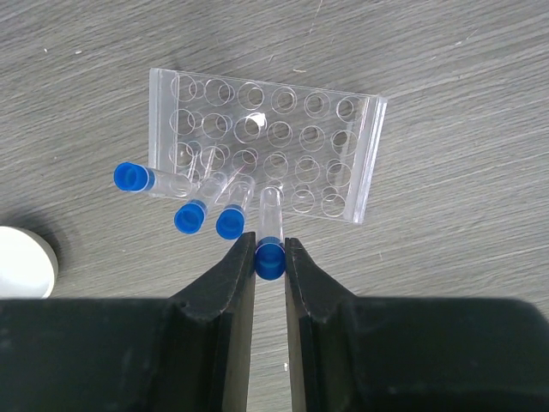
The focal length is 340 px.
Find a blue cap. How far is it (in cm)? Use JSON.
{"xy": [190, 218], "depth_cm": 14.9}
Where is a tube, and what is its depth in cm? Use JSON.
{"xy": [134, 178], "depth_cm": 14.8}
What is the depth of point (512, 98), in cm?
21.1
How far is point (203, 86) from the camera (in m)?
0.212
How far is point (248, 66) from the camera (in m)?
0.213
